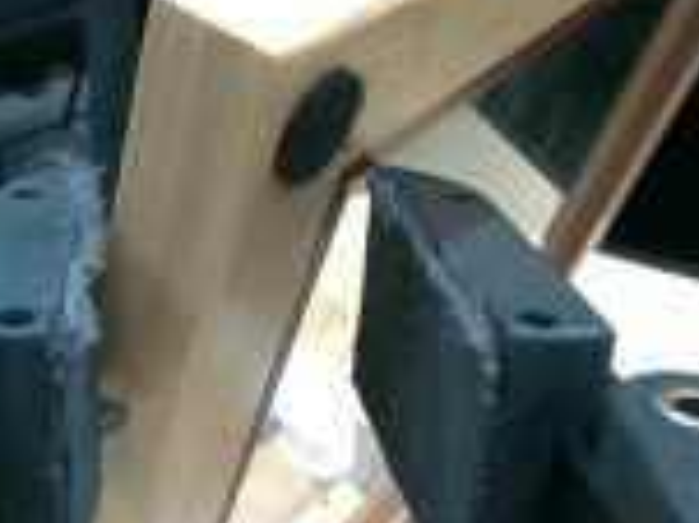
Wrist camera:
Estimate depth: the spot at pixel column 145, row 280.
Answer: 97 mm
Find the distance between the spot at pixel column 210, row 270 and the camera.
Answer: 94 mm
Estimate depth: the spot at pixel column 534, row 437.
Answer: 84 mm
Let me know the depth of the spot at pixel column 187, row 321.
Answer: 96 mm
What's the z-distance of the spot at pixel column 6, row 363 from the camera?
Answer: 75 mm
So how far away from us is the spot at pixel column 525, row 344 in this picture?
Answer: 81 mm
Find the distance between the spot at pixel column 474, row 511 and the camera.
Answer: 86 mm
